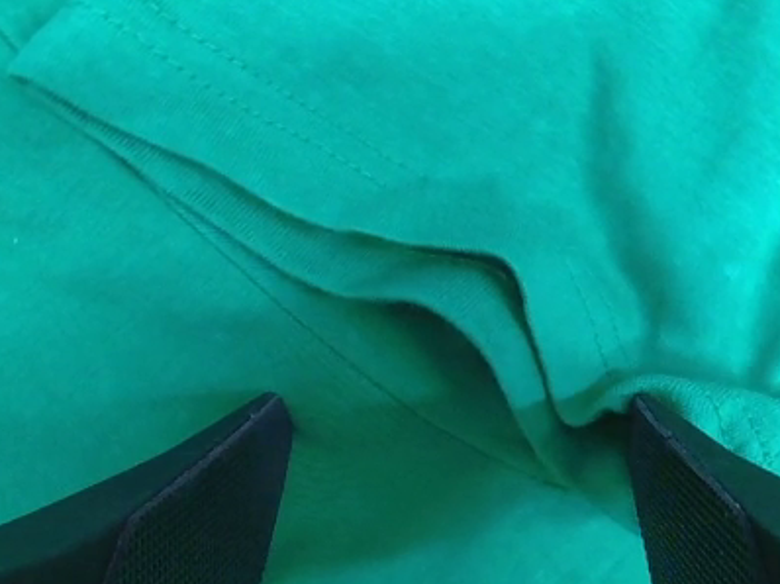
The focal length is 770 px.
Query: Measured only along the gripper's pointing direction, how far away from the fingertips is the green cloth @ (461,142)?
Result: About 0.04 m
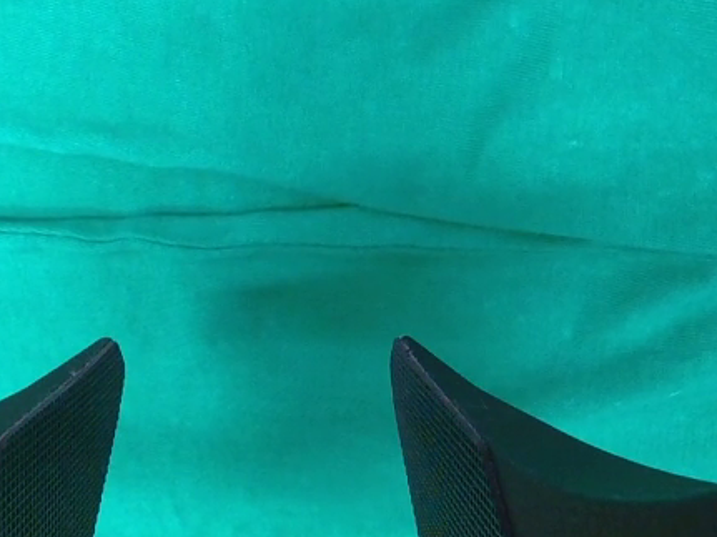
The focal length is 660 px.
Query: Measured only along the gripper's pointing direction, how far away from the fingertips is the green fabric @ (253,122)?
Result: About 0.05 m
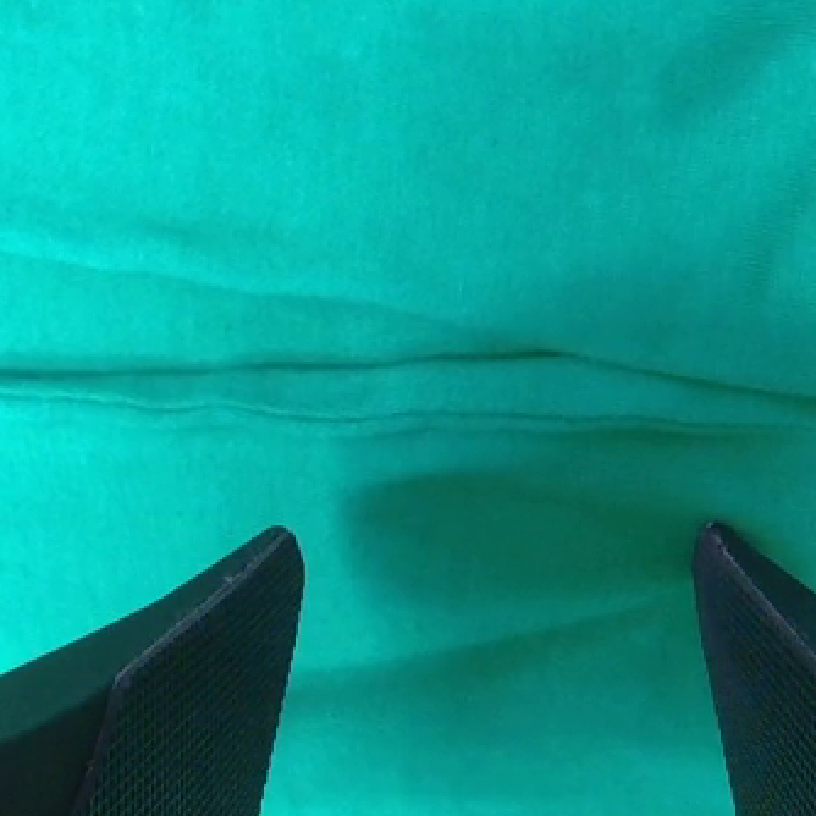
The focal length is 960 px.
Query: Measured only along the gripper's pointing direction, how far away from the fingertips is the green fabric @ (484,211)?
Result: About 0.04 m
